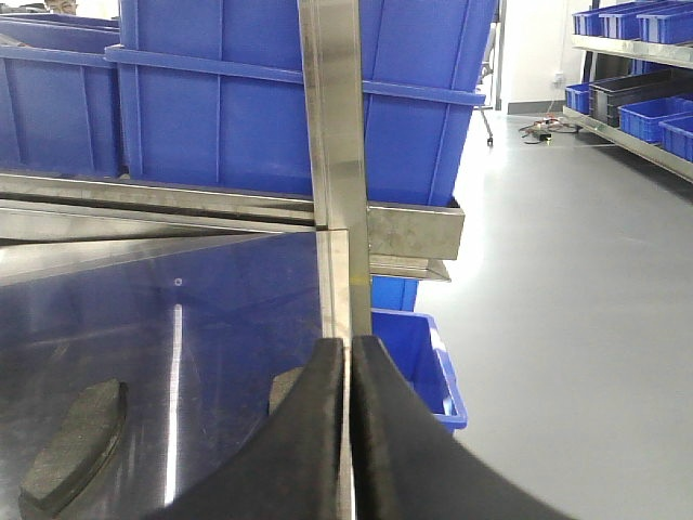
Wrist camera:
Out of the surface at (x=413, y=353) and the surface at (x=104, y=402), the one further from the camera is the surface at (x=413, y=353).
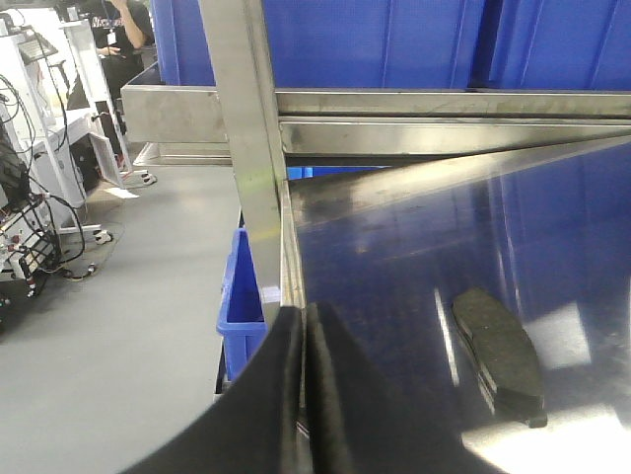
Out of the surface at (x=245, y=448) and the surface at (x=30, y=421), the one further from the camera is the surface at (x=30, y=421).
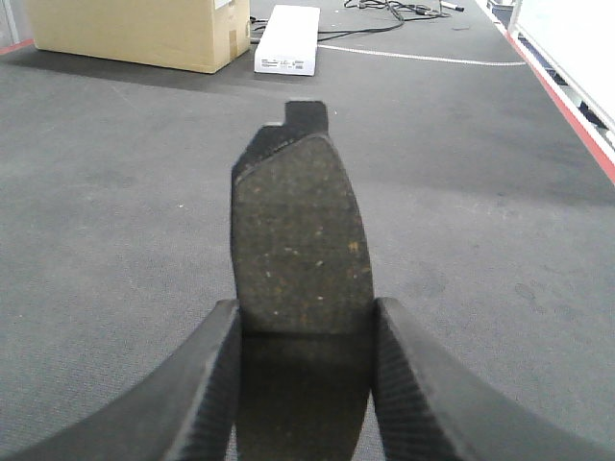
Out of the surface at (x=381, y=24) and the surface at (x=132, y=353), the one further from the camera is the surface at (x=381, y=24).
